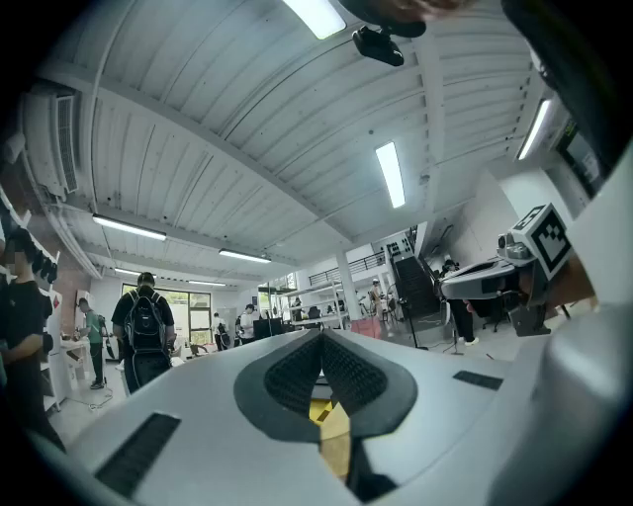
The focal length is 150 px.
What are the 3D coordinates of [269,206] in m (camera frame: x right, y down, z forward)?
(-0.785, -0.770, 2.271)

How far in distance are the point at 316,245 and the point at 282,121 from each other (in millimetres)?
3030

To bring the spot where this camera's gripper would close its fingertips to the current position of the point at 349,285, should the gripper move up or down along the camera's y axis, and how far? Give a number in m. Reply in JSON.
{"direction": "down", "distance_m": 0.747}

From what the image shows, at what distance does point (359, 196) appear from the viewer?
2412 mm

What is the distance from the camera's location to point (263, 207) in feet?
7.418

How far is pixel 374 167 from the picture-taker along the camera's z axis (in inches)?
73.36

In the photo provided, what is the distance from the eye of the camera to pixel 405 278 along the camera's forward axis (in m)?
6.194

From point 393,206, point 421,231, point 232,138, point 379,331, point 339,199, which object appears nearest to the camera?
point 232,138

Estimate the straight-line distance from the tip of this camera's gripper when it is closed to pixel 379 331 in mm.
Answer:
3369

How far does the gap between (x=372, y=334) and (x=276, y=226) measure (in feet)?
9.820

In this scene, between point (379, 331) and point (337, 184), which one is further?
point (379, 331)

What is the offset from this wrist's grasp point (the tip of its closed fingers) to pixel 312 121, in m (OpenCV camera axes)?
(-0.071, -1.384, 1.089)

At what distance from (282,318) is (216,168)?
11.256ft

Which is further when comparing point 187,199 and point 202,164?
point 187,199

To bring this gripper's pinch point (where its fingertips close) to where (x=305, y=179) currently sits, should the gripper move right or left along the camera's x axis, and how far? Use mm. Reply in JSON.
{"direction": "left", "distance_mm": 190}

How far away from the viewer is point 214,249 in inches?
104.98

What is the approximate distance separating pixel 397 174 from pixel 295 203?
1.370m

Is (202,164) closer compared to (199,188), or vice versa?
(202,164)

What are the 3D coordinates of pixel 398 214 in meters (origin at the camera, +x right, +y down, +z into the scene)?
(1.845, -0.903, 3.160)

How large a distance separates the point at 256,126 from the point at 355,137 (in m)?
1.073

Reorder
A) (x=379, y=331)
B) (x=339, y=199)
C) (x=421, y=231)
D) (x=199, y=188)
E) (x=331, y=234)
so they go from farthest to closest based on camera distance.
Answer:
(x=421, y=231), (x=331, y=234), (x=379, y=331), (x=339, y=199), (x=199, y=188)

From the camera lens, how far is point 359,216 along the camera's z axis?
9.913 ft

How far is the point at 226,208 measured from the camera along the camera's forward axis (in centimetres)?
207.7

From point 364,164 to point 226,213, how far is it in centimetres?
224.2

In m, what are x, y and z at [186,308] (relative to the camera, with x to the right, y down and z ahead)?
(-4.803, 2.010, 4.203)

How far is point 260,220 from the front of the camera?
2576mm

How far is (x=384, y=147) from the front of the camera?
3.840 feet
